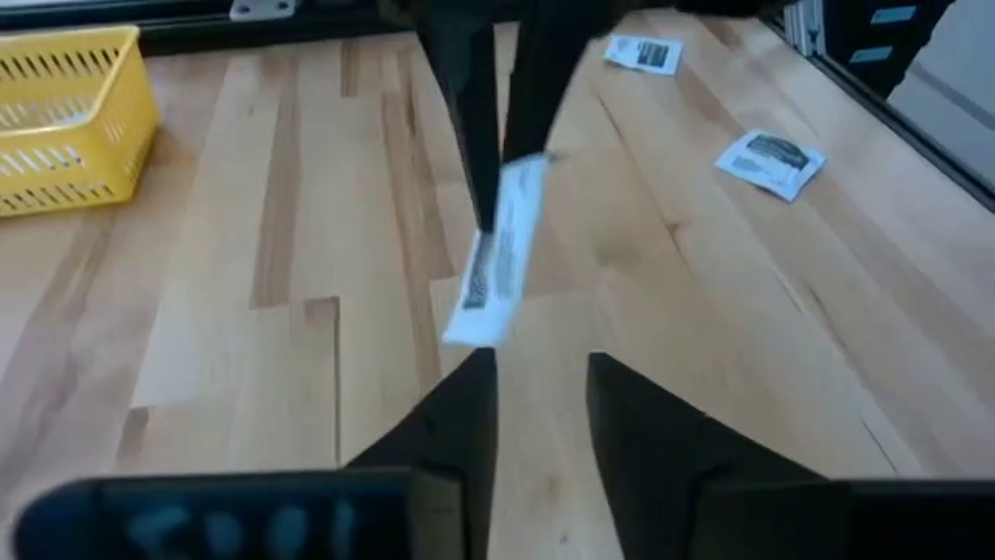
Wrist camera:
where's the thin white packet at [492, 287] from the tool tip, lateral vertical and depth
Left by 1.3 cm, up by 1.0 cm, forward by 2.6 cm
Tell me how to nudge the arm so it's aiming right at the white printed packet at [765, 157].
Right by 15.2 cm, up by 2.3 cm
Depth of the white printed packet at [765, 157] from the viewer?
31.0 cm
